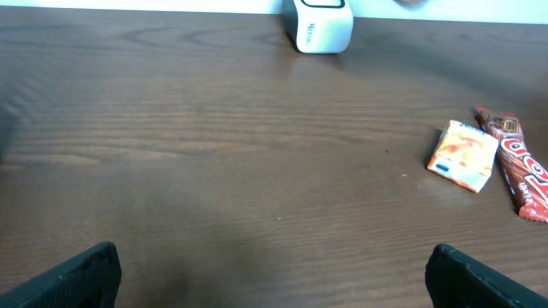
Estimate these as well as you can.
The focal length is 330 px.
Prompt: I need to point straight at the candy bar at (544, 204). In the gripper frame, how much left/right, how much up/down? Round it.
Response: right: 26 cm, down: 11 cm

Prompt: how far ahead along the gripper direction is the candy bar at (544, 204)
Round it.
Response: 18 cm

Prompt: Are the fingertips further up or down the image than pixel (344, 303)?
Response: up

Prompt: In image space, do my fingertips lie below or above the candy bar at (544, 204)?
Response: below

